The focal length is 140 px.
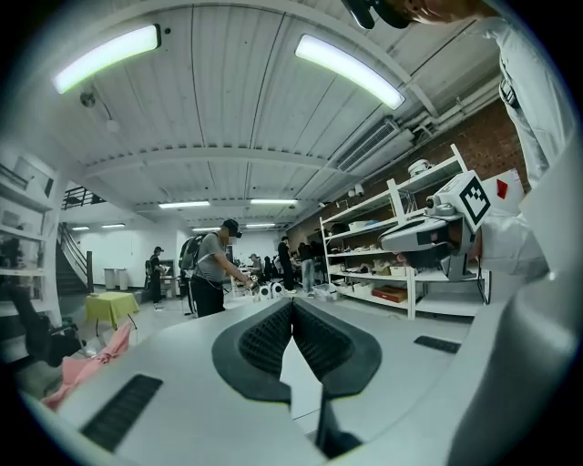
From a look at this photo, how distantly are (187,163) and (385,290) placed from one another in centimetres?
447.6

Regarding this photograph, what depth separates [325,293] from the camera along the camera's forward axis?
293.0cm

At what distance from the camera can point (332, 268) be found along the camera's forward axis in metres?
3.41

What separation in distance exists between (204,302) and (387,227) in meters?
3.31

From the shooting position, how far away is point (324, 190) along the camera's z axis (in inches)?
168.42

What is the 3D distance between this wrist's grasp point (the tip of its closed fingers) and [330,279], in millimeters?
3728

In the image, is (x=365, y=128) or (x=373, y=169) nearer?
(x=365, y=128)

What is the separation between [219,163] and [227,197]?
64.06 inches

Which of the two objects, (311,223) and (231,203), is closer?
(231,203)

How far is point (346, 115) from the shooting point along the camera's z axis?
5.431 ft

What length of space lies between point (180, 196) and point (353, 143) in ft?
14.59

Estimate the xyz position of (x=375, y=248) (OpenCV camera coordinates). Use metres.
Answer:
(1.615, 0.365, 2.378)

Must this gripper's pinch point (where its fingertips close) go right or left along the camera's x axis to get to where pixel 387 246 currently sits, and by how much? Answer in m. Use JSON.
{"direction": "right", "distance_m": 0.149}

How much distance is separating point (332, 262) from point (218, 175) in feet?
12.31

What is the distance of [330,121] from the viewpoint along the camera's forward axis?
1.79 m

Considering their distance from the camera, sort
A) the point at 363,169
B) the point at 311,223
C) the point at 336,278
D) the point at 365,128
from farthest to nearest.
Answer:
the point at 311,223 → the point at 336,278 → the point at 363,169 → the point at 365,128

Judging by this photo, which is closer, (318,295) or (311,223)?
(318,295)

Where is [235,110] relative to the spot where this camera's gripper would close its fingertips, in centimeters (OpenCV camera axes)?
(-73.7, -162.2, 131.5)

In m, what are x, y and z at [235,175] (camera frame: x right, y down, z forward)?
(-1.248, -1.218, 2.896)

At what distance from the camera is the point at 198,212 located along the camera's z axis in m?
4.54

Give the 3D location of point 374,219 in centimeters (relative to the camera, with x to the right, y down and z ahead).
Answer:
(192.5, -20.9, 288.3)

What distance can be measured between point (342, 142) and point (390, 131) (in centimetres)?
86.9

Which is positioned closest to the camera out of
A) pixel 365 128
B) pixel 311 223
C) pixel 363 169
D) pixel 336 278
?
pixel 365 128

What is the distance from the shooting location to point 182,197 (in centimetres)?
334.6

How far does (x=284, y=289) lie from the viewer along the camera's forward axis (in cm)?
411.6

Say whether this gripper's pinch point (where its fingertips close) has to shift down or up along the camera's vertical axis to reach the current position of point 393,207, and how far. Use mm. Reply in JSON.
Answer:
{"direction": "up", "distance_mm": 399}

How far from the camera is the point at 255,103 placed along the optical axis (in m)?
1.38
